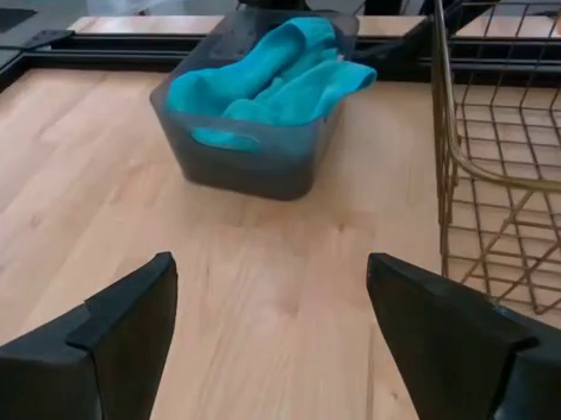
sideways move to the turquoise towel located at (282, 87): 27 mm right
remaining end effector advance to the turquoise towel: 235 mm
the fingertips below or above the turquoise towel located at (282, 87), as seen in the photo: below
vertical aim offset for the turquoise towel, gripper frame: 42 mm up
